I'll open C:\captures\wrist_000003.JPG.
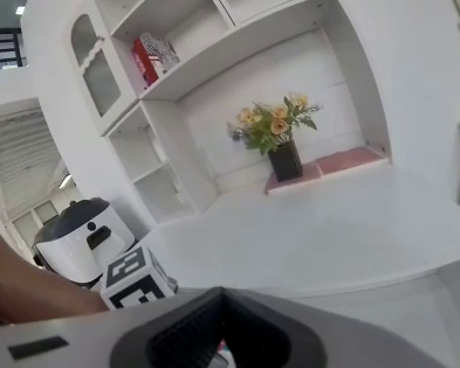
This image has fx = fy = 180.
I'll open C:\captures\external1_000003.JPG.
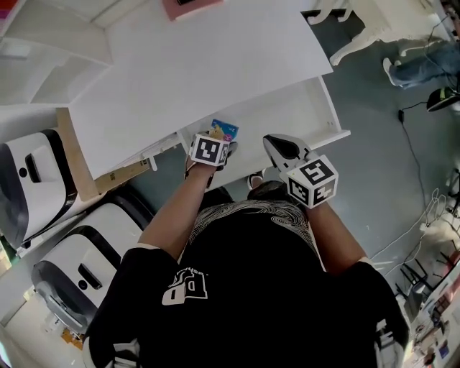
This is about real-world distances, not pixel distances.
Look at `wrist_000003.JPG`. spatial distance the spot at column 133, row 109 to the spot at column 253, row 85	0.48 m
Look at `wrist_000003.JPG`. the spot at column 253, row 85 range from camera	0.69 m
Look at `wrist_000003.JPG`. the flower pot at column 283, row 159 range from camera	0.58 m
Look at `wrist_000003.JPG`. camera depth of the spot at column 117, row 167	1.08 m
